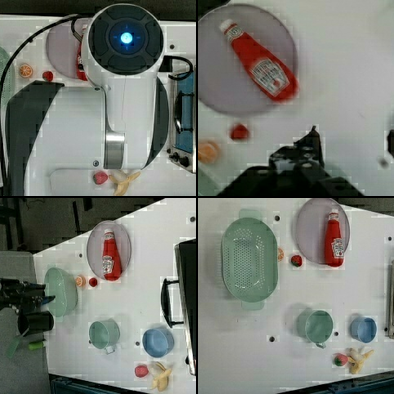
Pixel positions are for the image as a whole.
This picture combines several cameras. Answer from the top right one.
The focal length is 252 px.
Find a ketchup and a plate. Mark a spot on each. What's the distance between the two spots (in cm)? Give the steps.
Ketchup: at (258, 70), depth ≈ 52.5 cm
Plate: at (207, 86), depth ≈ 54.9 cm
Offset across the image ≈ 12.0 cm
Depth offset = 54.9 − 52.5 = 2.4 cm
Total distance = √(offset across the image² + depth offset²) = √(12.0² + 2.4²) = 12.2 cm
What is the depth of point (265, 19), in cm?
55.8
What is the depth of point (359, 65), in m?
0.566
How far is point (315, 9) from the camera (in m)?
0.556
